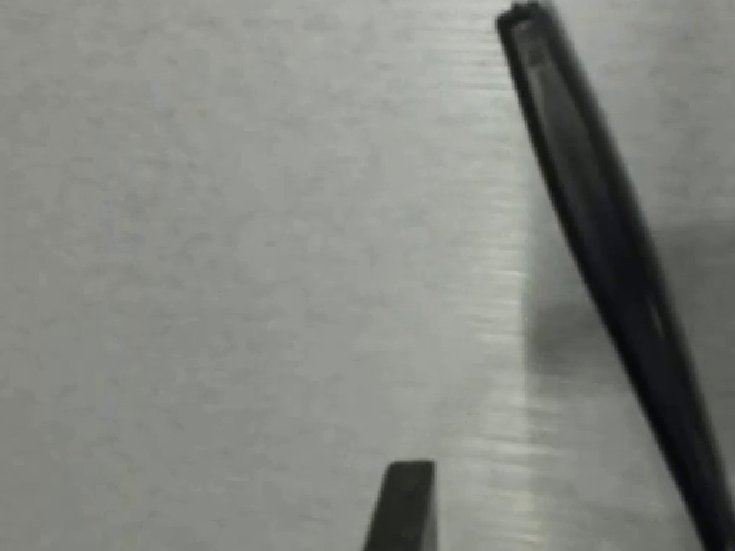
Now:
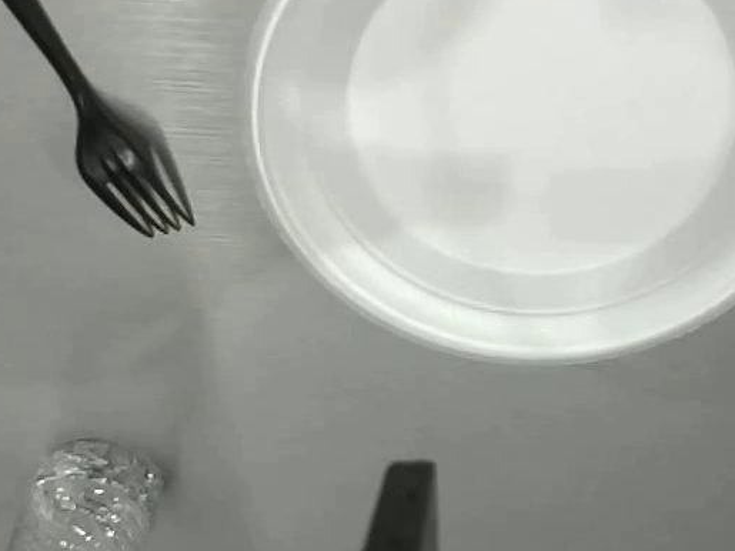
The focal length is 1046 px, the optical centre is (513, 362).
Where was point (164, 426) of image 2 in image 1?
out of view
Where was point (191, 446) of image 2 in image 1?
out of view
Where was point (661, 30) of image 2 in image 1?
out of view
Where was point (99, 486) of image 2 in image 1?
out of view
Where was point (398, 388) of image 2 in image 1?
out of view
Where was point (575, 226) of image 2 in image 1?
out of view
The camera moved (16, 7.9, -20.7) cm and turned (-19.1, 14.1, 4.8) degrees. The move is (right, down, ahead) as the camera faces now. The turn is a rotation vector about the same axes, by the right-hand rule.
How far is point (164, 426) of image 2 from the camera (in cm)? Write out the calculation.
In image 1: out of view, so can't triangulate
Estimated depth ≈ 54.1 cm
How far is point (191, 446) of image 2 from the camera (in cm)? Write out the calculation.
In image 1: out of view, so can't triangulate
Estimated depth ≈ 55.1 cm
